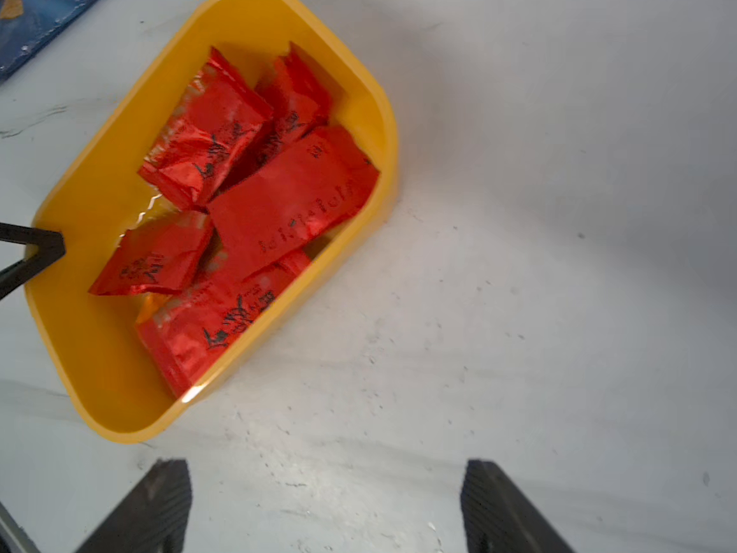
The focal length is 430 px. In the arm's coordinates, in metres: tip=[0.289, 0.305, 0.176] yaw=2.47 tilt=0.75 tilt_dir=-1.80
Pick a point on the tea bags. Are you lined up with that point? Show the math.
Tea bags: at (258, 190)
Going straight down, the gripper lands at: (436, 395)
Gap right in the image ≈ -0.092 m
Gap up in the image ≈ 0.108 m
Image right, in the arm's axes = (cos(yaw), sin(yaw)) = (cos(2.47), sin(2.47)) = (-0.783, 0.622)
Image up, in the arm's axes = (-sin(yaw), cos(yaw)) = (-0.622, -0.783)
Move = gap right · image right + gap up · image up = -0.092 · (-0.783, 0.622) + 0.108 · (-0.622, -0.783) = (0.005, -0.142) m
Goal = tip + move = (0.289, 0.305) + (0.005, -0.142) = (0.294, 0.163) m
Distance to move = √(0.005² + (-0.142)²) = 0.142 m
Lined up (within 0.02 m)? 0.142 ≥ 0.02, so no
